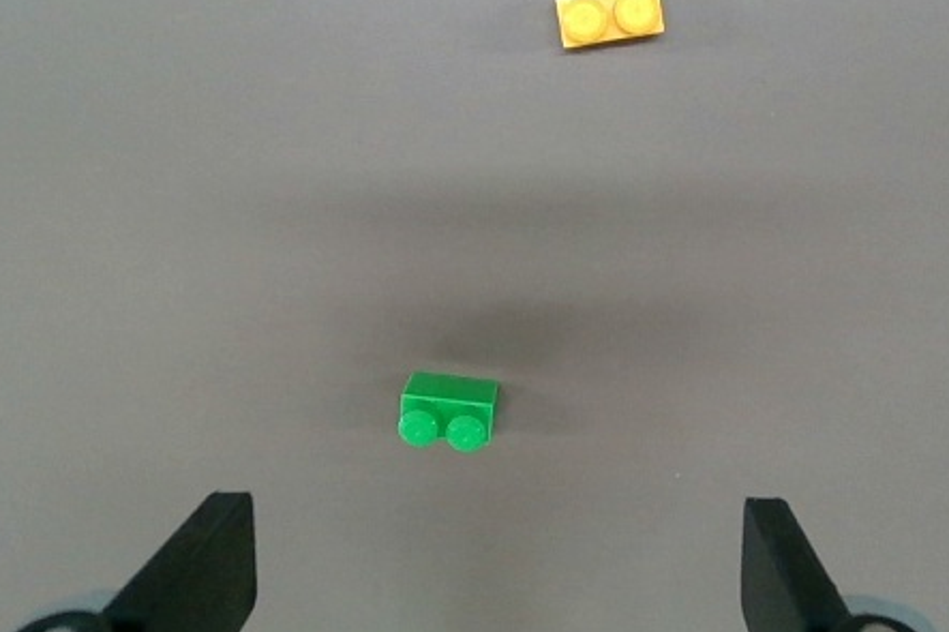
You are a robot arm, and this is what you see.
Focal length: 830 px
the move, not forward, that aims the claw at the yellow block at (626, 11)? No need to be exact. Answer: 0.05 m right, 0.15 m up
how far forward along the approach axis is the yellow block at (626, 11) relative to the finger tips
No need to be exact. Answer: ~0.36 m
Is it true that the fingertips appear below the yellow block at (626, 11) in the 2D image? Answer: yes
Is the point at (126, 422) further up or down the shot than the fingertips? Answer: up
